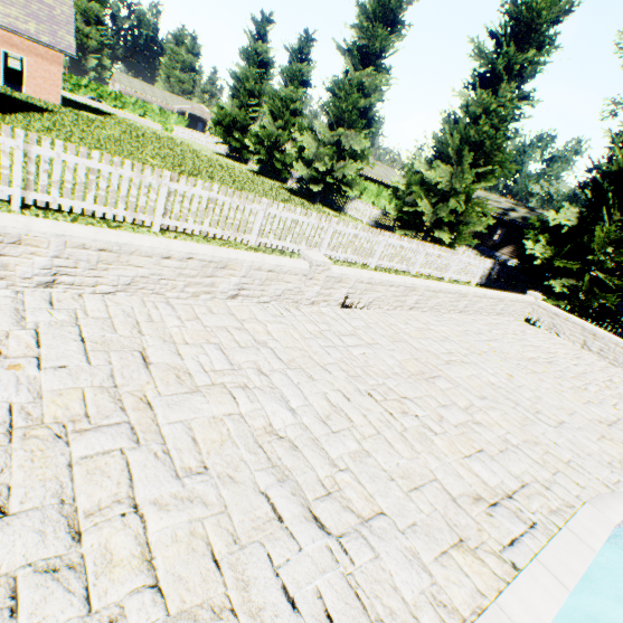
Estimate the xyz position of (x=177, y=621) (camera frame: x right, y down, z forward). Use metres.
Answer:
(-0.74, 1.70, 1.90)

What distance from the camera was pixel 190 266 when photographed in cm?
509

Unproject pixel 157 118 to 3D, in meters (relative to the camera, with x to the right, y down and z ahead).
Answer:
(-28.51, -35.56, 64.98)

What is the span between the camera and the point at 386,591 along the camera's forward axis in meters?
2.51

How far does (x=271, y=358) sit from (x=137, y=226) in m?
4.90

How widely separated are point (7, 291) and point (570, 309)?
63.7ft

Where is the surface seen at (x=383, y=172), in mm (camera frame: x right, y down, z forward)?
(10041, -19685, 51740)

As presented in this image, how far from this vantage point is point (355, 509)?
3035mm

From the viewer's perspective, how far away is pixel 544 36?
1497 centimetres

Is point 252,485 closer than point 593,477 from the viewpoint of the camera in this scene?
Yes

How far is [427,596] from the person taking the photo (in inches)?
102

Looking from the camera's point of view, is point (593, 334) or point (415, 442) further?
point (593, 334)

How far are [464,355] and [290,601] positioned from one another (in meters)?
6.47

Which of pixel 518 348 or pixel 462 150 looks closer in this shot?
pixel 518 348

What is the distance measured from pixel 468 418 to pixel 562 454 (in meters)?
1.45

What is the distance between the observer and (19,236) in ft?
12.3

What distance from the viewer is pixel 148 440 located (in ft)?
9.40

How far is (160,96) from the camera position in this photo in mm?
76618

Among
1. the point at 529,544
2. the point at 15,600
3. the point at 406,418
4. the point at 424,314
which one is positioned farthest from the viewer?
the point at 424,314

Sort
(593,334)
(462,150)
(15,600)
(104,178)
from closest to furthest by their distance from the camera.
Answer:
(15,600), (104,178), (593,334), (462,150)

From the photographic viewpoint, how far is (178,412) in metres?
3.26

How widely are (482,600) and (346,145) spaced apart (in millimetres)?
23977

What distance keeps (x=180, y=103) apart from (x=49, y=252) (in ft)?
296
